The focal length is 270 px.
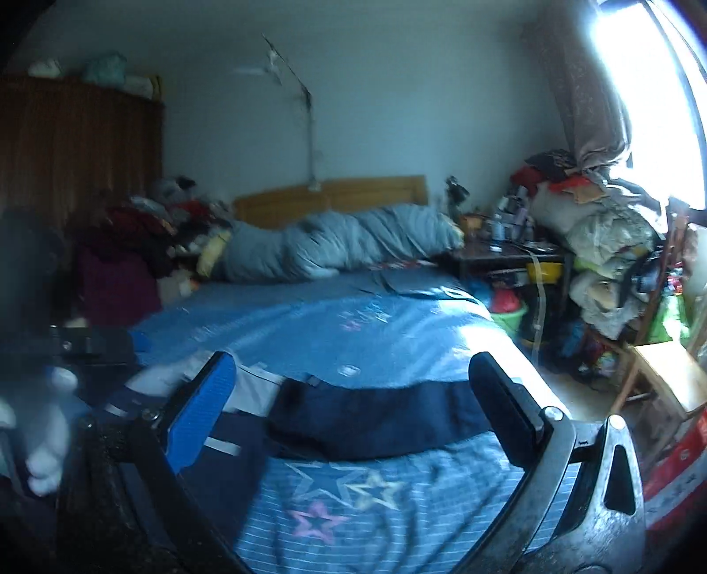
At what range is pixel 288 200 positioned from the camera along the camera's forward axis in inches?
76.56

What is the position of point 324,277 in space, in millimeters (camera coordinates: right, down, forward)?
(-110, -51, 1448)

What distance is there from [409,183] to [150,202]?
1850 millimetres

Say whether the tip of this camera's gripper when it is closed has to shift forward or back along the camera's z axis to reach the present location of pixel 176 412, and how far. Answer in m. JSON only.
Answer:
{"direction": "back", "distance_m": 0.057}

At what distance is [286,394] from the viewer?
20.85 inches

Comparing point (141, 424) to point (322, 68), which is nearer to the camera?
point (141, 424)

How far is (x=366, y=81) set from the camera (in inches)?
64.68

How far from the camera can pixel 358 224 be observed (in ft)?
4.873

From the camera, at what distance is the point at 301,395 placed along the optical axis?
1.735ft

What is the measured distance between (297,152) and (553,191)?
1.790 meters

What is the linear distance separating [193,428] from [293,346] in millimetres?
708

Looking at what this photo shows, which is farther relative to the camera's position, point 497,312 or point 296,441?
point 497,312

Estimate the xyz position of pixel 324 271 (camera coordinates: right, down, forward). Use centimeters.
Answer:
(-11.1, -8.6, 143.8)

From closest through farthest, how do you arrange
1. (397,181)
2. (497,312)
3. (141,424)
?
(141,424) < (497,312) < (397,181)

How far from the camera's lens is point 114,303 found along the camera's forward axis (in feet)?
3.452

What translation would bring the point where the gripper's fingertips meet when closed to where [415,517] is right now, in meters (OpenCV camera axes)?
(0.091, 0.267, 0.129)

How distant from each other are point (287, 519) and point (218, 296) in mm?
1221

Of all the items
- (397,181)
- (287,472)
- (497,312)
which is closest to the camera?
(287,472)

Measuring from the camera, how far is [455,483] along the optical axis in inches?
11.65

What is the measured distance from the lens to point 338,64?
1614 mm

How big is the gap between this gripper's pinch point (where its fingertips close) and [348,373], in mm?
513

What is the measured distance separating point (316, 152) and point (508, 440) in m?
2.099

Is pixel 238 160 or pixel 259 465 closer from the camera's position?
pixel 259 465

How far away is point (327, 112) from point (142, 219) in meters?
1.492

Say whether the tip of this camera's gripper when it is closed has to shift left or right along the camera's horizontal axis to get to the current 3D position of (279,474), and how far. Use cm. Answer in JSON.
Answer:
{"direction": "left", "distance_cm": 10.4}

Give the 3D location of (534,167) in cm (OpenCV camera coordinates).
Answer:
(130.2, -83.2, 143.1)

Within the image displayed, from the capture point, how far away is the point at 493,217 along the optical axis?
4.970 feet
